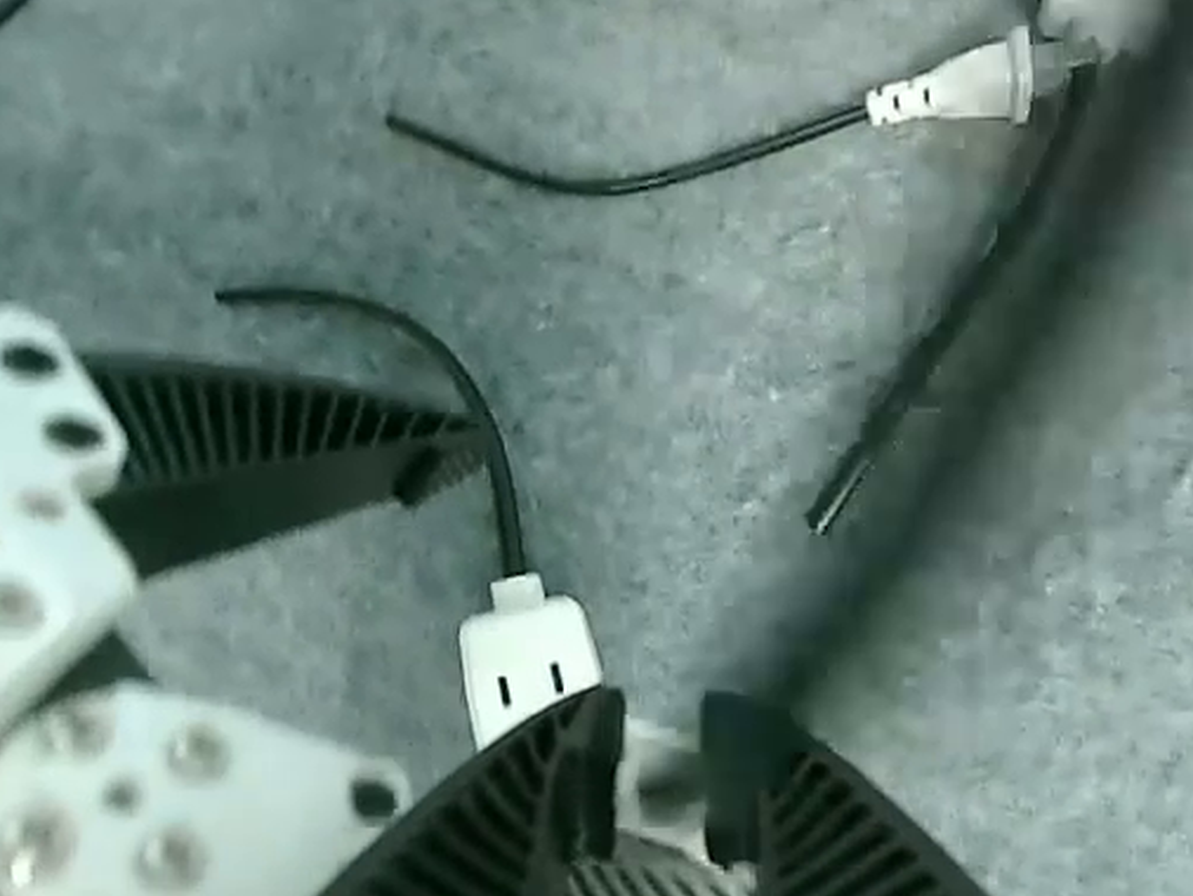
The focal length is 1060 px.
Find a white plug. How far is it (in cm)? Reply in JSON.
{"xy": [529, 654], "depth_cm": 23.5}
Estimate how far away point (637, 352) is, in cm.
25.9
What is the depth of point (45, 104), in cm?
28.2
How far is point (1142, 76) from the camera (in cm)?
25.6
